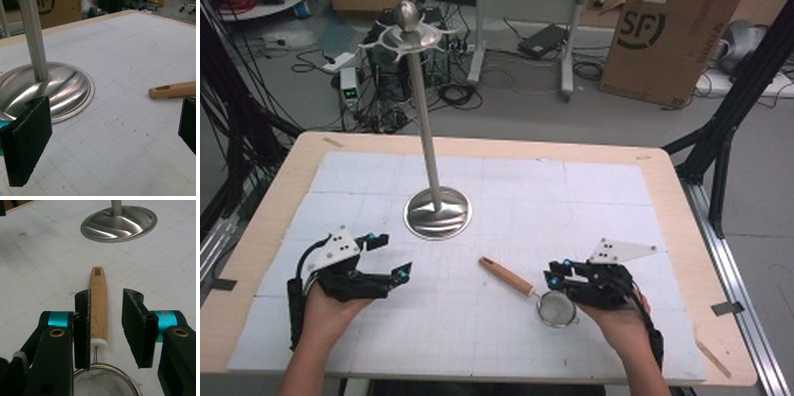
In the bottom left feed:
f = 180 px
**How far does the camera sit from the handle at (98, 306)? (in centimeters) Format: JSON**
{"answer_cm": 19.1}

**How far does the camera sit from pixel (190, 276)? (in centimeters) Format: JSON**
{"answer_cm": 22.9}

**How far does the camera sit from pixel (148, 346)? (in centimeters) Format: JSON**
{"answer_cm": 7.9}

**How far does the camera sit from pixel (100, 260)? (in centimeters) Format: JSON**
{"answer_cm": 27.7}

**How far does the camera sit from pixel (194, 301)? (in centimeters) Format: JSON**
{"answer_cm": 20.2}

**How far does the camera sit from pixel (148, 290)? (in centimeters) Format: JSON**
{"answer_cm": 22.3}

